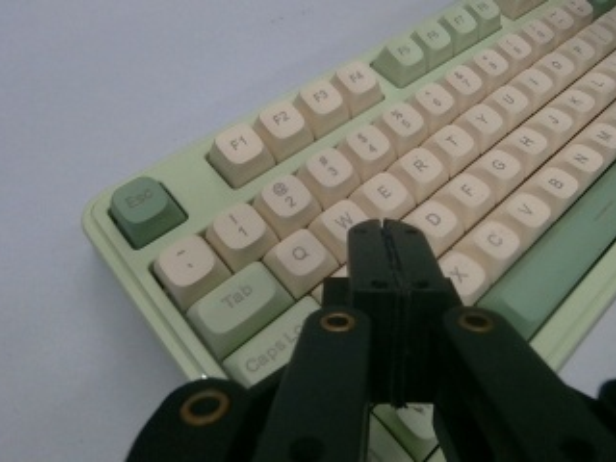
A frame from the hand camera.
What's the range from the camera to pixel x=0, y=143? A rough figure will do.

8 in

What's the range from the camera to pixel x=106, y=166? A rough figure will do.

8 in

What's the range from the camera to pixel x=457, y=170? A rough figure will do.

6 in

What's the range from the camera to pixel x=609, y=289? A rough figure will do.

5 in

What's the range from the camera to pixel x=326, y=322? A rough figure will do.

3 in

